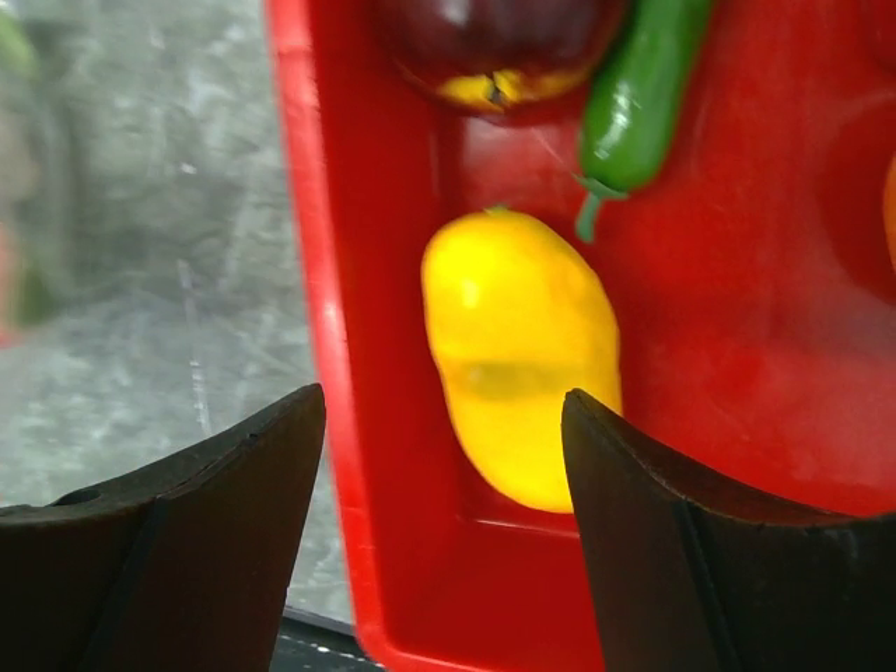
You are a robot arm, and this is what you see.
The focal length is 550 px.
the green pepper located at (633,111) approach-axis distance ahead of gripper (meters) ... 0.079
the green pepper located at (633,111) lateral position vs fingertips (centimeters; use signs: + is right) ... 5.8
